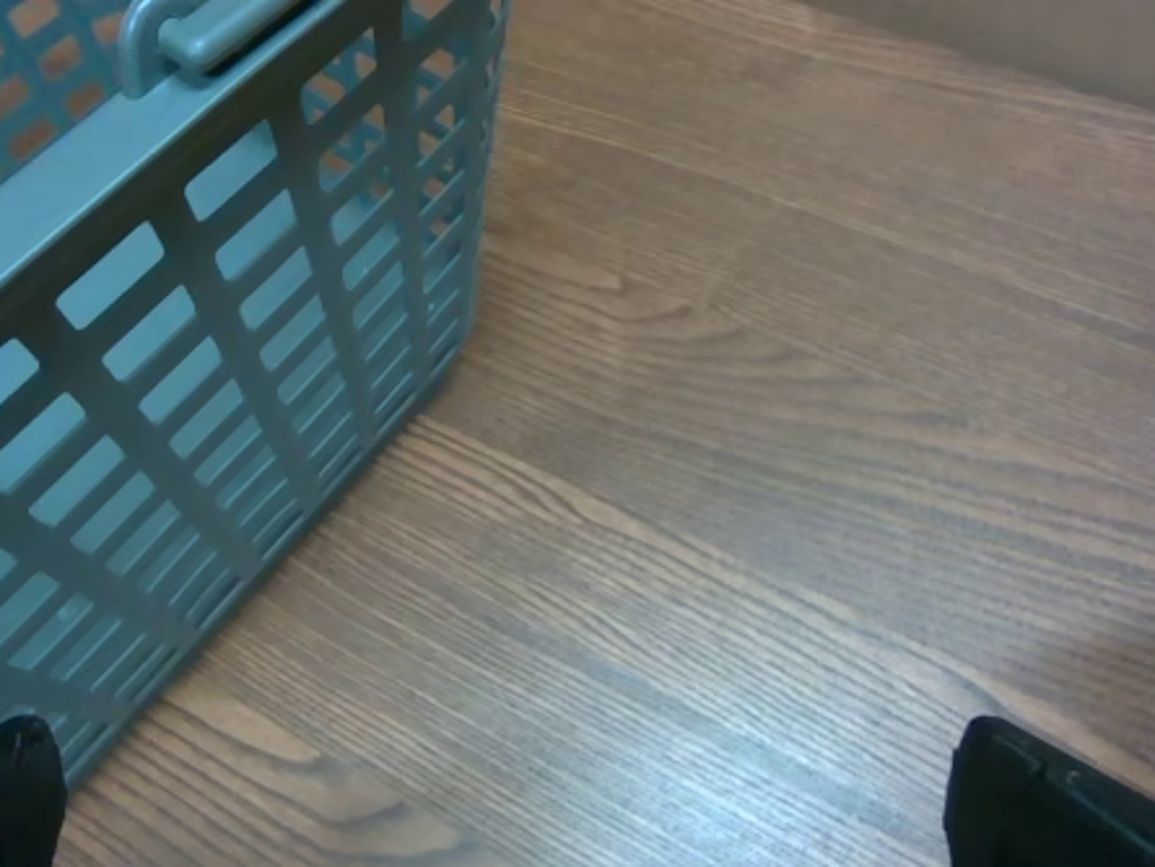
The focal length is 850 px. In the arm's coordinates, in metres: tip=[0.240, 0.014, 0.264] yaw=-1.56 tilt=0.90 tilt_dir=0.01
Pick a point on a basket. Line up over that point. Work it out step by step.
Basket: at (55, 439)
Going straight down, the gripper lands at: (487, 842)
Error right in the image ~ -0.098 m
Error up in the image ~ 0.079 m
Image right, in the arm's axes = (cos(yaw), sin(yaw)) = (cos(-1.56), sin(-1.56)) = (0.011, -1.000)
Image up, in the arm's axes = (-sin(yaw), cos(yaw)) = (1.000, 0.011)
Move = error right * image right + error up * image up = -0.098 * (0.011, -1.000) + 0.079 * (1.000, 0.011) = (0.078, 0.099) m
Goal = tip + move = (0.240, 0.014) + (0.078, 0.099) = (0.318, 0.113) m
Length of the move = sqrt(0.078**2 + 0.099**2) = 0.126 m
Already lined up (within 0.02 m)? 0.126 >= 0.02, so no
